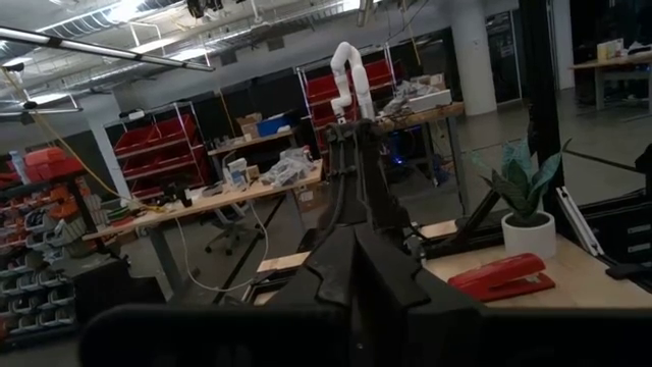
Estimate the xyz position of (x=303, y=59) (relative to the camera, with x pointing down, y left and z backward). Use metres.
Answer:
(-1.807, 0.356, -4.694)

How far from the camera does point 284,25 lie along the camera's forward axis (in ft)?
15.039

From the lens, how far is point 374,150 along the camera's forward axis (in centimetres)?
53.3

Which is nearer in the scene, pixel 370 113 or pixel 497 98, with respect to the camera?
pixel 370 113

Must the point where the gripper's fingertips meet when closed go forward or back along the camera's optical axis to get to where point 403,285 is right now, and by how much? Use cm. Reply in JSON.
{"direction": "back", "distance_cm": 4.3}

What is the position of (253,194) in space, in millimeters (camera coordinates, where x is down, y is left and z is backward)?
(54, 517, -2281)

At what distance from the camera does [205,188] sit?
8.809 feet

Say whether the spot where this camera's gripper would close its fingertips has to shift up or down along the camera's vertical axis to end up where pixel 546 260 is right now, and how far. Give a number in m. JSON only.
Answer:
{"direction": "down", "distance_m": 0.129}

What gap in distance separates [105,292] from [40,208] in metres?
0.870

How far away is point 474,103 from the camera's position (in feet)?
16.011

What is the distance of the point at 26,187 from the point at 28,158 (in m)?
0.200

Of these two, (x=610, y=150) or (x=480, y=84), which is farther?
(x=480, y=84)

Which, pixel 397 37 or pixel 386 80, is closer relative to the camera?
pixel 386 80

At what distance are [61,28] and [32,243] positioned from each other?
8.615ft

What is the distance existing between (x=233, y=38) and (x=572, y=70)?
510.9 cm

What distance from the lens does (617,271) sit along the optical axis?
56.7cm

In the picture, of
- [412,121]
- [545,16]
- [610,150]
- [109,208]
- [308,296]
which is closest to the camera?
[308,296]

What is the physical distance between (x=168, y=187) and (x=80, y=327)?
112.8 centimetres

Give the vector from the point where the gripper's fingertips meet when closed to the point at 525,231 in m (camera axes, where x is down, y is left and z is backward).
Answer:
(0.071, -0.381, -0.540)

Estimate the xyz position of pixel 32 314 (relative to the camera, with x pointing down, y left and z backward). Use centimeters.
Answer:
(96.9, 224.1, -247.5)

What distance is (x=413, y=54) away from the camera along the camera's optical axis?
15.114ft

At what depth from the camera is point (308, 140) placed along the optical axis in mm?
4283

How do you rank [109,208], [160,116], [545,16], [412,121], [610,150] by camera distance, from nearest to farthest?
1. [545,16]
2. [412,121]
3. [109,208]
4. [610,150]
5. [160,116]

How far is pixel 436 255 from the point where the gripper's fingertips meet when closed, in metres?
0.718

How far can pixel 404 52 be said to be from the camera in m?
4.612

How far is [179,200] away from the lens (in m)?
2.499

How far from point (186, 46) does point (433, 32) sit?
11.586 feet
